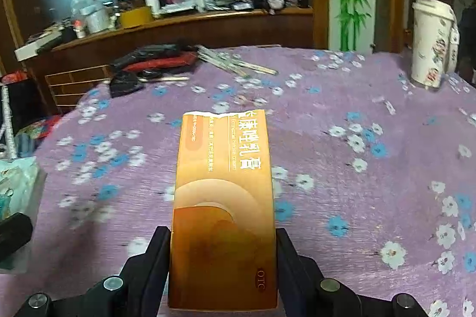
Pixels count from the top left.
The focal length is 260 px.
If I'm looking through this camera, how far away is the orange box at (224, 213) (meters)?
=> approximately 0.113 meters
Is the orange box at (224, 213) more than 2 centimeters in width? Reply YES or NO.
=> YES
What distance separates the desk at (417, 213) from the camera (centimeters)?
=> approximately 19.5 centimeters
